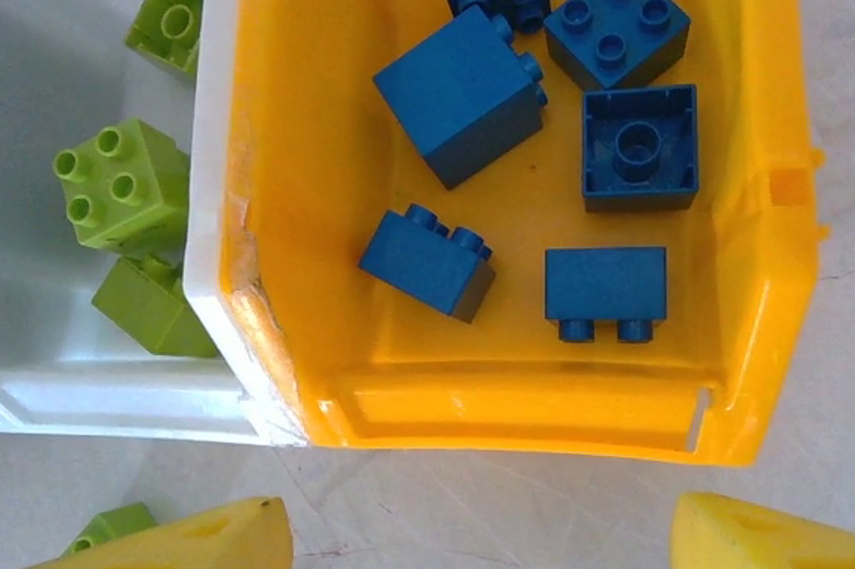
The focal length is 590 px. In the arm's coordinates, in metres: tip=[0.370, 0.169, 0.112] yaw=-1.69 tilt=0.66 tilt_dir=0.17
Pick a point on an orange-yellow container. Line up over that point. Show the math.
Orange-yellow container: at (521, 407)
Going straight down, the gripper lands at: (545, 464)
Error right in the picture ≈ -0.001 m
Error up in the picture ≈ 0.019 m
Picture right, in the arm's axes = (cos(yaw), sin(yaw)) = (cos(-1.69), sin(-1.69)) = (-0.119, -0.993)
Picture up, in the arm's axes = (-sin(yaw), cos(yaw)) = (0.993, -0.119)
Move = error right × picture right + error up × picture up = -0.001 × (-0.119, -0.993) + 0.019 × (0.993, -0.119) = (0.019, -0.001) m
New position = tip + move = (0.370, 0.169) + (0.019, -0.001) = (0.389, 0.168) m
Length of the move = √(0.019² + (-0.001)²) = 0.019 m
Lined up before the move (within 0.02 m)? 0.019 < 0.02, so yes
